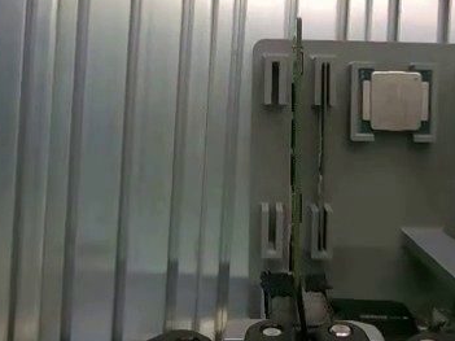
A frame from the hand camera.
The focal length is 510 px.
1. What's the square silver processor at (396,95)'s width, in metres?
0.043
2. what depth is the square silver processor at (396,95) at
In metres, please.
0.376
